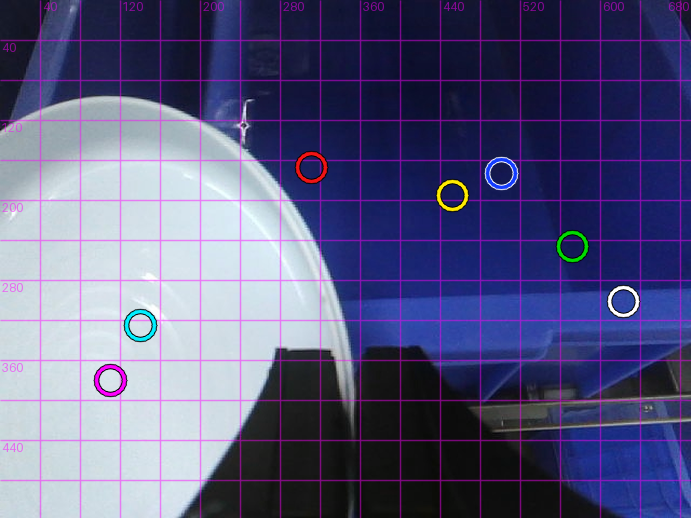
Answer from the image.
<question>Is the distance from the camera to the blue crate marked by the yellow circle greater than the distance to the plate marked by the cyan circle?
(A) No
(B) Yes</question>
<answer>B</answer>
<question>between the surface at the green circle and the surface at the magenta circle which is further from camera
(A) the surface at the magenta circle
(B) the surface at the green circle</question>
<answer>B</answer>
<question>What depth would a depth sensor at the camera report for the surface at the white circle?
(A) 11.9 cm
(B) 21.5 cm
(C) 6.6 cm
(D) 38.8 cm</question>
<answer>B</answer>
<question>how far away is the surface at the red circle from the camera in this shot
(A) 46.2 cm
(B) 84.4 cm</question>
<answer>A</answer>
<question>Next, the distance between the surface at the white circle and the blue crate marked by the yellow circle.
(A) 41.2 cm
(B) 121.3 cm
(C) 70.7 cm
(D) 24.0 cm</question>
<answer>D</answer>
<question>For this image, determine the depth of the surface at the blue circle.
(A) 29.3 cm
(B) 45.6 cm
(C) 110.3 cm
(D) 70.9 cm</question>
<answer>B</answer>
